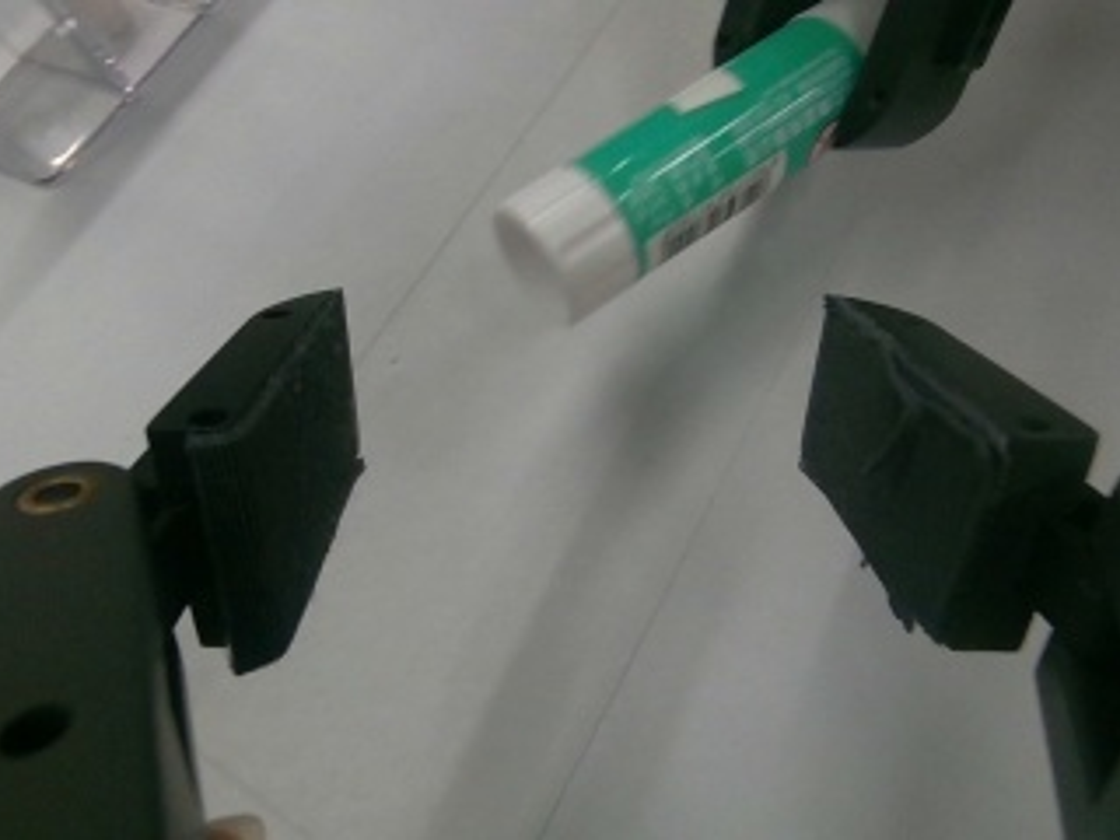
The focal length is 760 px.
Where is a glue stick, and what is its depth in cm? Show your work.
Pixel: (610, 215)
Opposite edges: (519, 274), (865, 48)
Size in pixels = √((865 − 519)² + (274 − 48)²) = 413 px
Real size ≈ 7.4 cm
Distance = focal length × real size ÷ size in pixels = 760 × 7.4 ÷ 413 = 13.6 cm
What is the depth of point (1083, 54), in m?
0.192
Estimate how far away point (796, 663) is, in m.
0.142
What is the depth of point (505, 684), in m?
0.150
